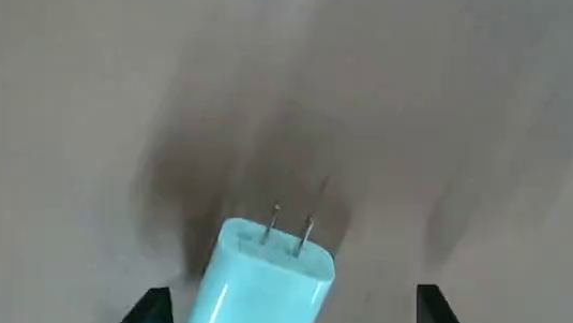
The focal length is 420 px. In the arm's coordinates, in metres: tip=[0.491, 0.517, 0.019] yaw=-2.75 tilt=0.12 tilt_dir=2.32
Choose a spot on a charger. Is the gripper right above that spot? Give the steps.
Charger: at (259, 302)
Going straight down, the gripper lands at: (297, 289)
Offset right in the picture ≈ -0.013 m
Offset up in the picture ≈ 0.006 m, ignoring height (the point only appears below the landing spot because of the viewpoint)
Picture right, in the arm's axes = (cos(yaw), sin(yaw)) = (cos(-2.75), sin(-2.75)) = (-0.924, -0.382)
Picture up, in the arm's axes = (-sin(yaw), cos(yaw)) = (0.382, -0.924)
Move = offset right × picture right + offset up × picture up = -0.013 × (-0.924, -0.382) + 0.006 × (0.382, -0.924) = (0.014, -0.001) m
Goal = tip + move = (0.491, 0.517) + (0.014, -0.001) = (0.505, 0.516) m
Length of the move = √(0.014² + (-0.001)²) = 0.014 m
Lined up (within 0.02 m)? 0.014 < 0.02, so yes
